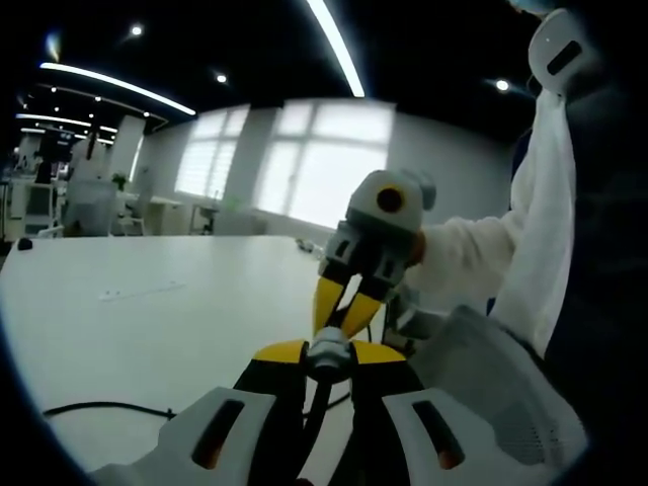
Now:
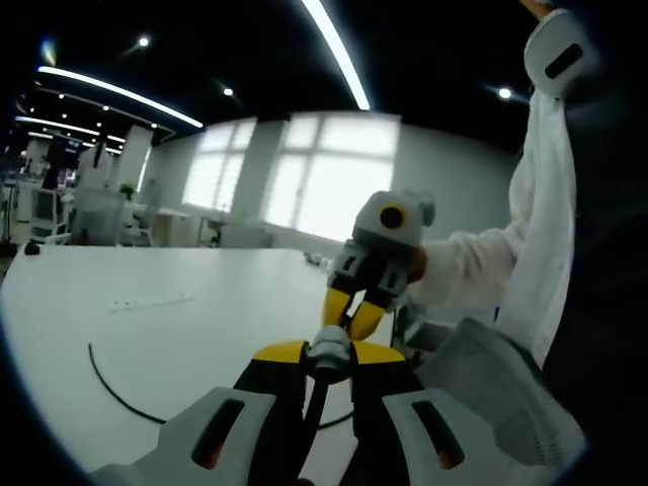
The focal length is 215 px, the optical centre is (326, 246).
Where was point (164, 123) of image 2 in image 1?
[157, 111]
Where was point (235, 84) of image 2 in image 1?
[228, 71]
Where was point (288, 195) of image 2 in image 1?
[280, 182]
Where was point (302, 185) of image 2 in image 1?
[295, 172]
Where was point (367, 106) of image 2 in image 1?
[361, 94]
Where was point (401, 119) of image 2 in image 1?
[396, 107]
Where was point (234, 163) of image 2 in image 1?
[226, 150]
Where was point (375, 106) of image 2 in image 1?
[370, 94]
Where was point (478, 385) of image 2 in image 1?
[474, 376]
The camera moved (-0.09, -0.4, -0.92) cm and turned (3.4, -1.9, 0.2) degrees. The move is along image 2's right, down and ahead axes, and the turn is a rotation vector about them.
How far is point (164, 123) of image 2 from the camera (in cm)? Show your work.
In image 1: (157, 111)
Lens distortion: too large to triangulate
Depth: about 325.6 cm
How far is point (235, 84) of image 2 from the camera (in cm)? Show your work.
In image 1: (228, 71)
Lens distortion: too large to triangulate
Depth: about 230.7 cm
